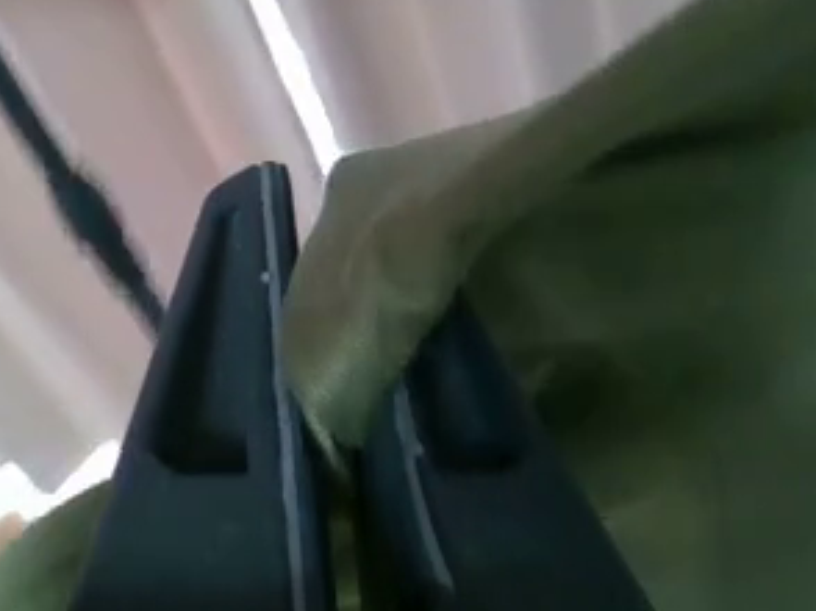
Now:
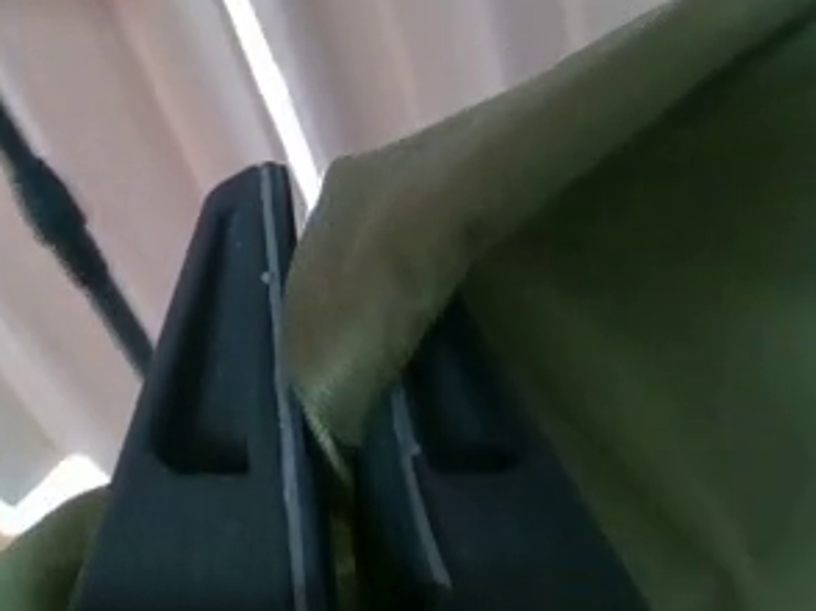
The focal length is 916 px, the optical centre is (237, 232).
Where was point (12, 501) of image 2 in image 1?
[48, 489]
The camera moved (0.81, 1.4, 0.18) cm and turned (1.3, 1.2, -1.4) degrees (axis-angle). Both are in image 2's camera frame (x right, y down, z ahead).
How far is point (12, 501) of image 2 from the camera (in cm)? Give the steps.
Same point in image 1: (48, 489)
Lens distortion: small
Without the rotation = (48, 489) rotated by (-1.3, -1.2, 1.4) degrees = (20, 508)
Disparity in x = 20 - 12 = 8 px, too small to triangulate
Depth ~ 137.4 cm
